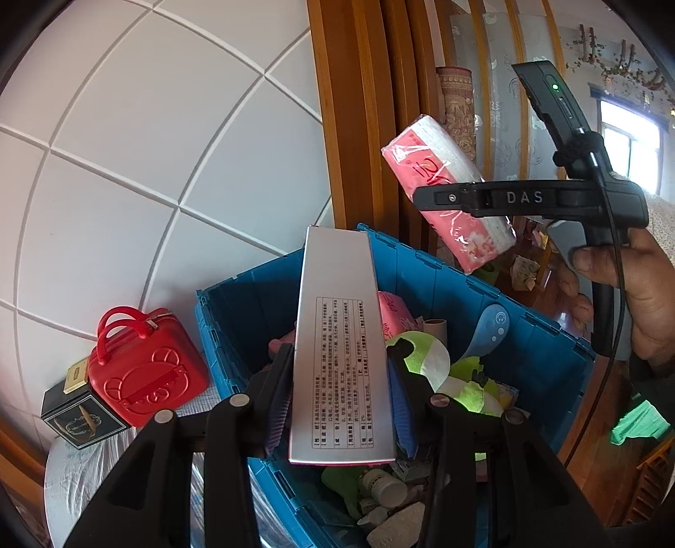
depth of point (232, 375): 284 millimeters
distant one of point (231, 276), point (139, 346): point (231, 276)
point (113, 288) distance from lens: 478 millimeters
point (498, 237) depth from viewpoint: 144 millimeters
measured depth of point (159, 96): 371 millimeters
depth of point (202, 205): 574 millimeters
